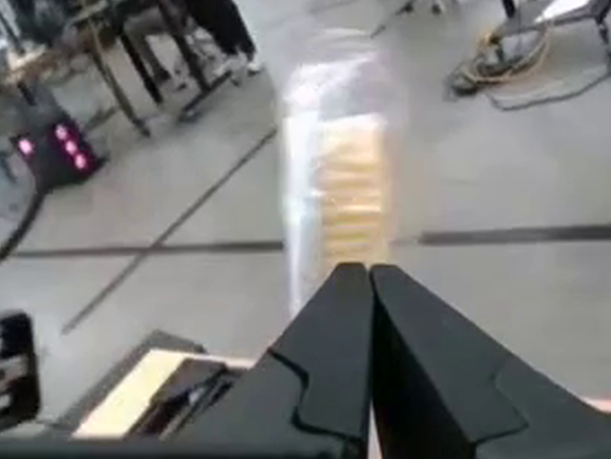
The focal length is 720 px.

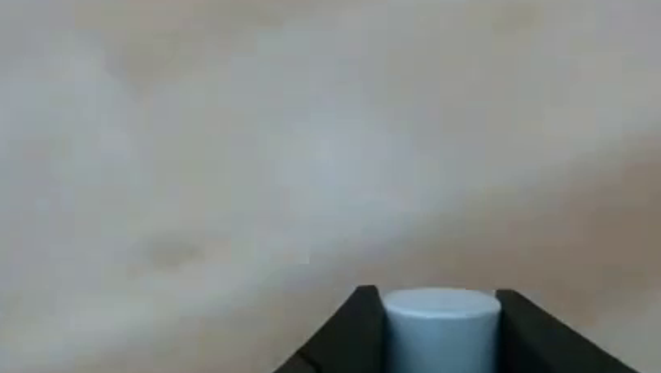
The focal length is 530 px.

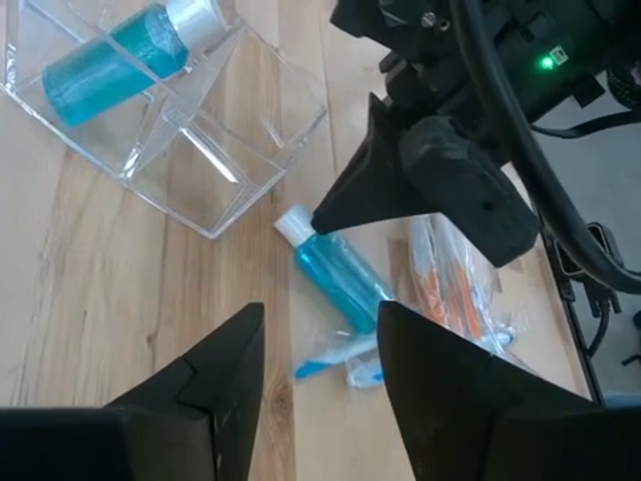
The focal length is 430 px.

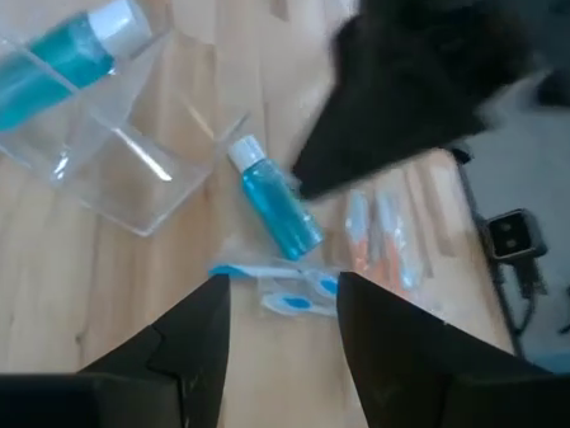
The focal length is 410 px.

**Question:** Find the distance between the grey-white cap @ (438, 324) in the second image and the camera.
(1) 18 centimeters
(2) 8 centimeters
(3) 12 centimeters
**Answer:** 2

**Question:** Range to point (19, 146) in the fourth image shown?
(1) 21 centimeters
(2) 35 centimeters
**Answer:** 1

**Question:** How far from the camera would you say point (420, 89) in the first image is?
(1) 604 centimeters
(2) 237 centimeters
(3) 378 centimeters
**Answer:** 3

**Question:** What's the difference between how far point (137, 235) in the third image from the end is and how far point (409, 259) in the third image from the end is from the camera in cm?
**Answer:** 2 centimeters

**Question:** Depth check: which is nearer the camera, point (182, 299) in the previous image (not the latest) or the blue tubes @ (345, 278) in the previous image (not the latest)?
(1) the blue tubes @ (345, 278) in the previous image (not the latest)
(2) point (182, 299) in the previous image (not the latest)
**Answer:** 2

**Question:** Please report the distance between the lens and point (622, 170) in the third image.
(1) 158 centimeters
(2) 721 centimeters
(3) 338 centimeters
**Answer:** 3

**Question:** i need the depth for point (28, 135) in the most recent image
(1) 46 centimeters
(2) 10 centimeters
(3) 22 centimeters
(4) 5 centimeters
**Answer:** 3

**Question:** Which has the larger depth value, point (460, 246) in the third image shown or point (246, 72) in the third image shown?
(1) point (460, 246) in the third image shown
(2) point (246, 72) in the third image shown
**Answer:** 1

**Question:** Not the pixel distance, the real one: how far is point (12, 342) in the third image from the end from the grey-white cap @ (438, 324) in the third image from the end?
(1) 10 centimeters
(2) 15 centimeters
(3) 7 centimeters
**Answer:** 2

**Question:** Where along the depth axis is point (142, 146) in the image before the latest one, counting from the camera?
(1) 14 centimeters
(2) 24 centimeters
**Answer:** 2

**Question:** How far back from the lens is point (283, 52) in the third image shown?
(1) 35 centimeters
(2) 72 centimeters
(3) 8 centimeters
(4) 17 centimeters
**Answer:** 1

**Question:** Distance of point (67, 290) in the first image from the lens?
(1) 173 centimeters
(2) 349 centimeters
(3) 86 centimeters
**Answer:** 2

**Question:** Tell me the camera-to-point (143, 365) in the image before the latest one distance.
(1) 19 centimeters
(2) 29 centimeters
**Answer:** 1

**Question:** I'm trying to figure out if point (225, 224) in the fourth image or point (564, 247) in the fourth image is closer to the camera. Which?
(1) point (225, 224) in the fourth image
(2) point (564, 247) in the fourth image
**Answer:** 1

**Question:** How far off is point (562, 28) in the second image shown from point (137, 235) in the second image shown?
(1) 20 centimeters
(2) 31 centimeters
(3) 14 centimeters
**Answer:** 3

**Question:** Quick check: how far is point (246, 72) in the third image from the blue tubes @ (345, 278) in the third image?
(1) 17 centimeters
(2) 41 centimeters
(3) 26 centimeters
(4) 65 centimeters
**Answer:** 1

